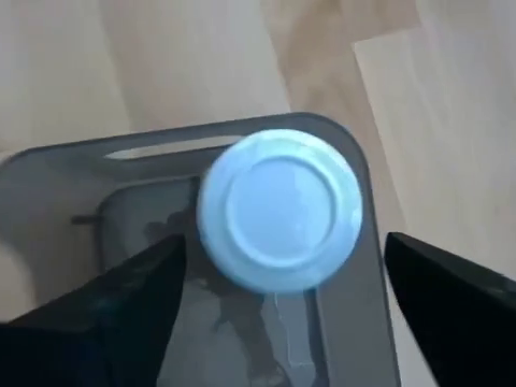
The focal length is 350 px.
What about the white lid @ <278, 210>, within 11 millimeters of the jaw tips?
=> no
